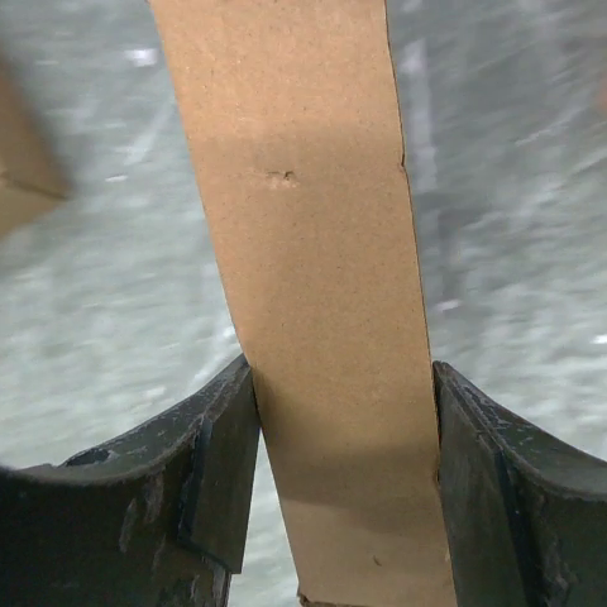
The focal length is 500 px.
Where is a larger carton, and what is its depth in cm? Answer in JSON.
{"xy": [285, 82], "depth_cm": 10.6}
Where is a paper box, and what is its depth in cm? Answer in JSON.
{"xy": [6, 177], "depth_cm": 26.5}
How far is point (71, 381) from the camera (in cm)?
32.9
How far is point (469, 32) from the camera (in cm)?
32.4
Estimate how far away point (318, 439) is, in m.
0.13
